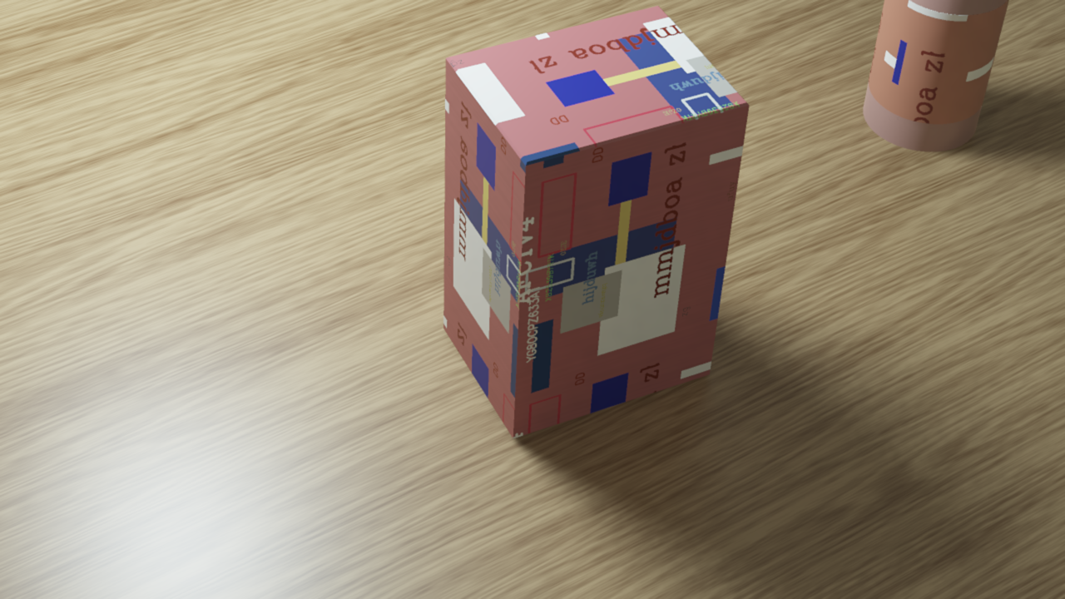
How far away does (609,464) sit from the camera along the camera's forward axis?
64.7 centimetres

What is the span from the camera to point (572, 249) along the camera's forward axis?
0.603 meters

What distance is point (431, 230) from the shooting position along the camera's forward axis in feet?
2.413

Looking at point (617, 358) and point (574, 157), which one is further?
point (617, 358)

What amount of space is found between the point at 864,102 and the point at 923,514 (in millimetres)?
238

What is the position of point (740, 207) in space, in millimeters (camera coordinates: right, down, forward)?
(86, -38, 754)

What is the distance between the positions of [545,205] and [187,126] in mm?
250

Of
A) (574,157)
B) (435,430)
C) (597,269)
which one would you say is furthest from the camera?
(435,430)

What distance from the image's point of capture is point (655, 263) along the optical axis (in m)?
0.626

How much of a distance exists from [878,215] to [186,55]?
312mm

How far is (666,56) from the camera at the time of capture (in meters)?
0.613

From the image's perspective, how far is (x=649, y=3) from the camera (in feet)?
2.824

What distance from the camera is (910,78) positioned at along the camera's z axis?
0.764 meters

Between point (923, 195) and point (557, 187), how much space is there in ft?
0.787

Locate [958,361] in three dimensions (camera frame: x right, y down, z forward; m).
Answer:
(0.161, 0.023, 0.692)

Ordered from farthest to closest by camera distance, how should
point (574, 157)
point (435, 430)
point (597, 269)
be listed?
1. point (435, 430)
2. point (597, 269)
3. point (574, 157)

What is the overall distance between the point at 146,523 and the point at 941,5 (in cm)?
37.2

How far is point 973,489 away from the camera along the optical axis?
0.645 meters

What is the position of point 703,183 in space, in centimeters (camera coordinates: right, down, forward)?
(5.7, -3.9, 61.1)

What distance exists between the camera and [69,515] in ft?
2.037

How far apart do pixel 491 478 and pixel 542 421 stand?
3.0cm

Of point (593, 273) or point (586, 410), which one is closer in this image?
point (593, 273)

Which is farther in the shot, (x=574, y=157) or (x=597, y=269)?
(x=597, y=269)
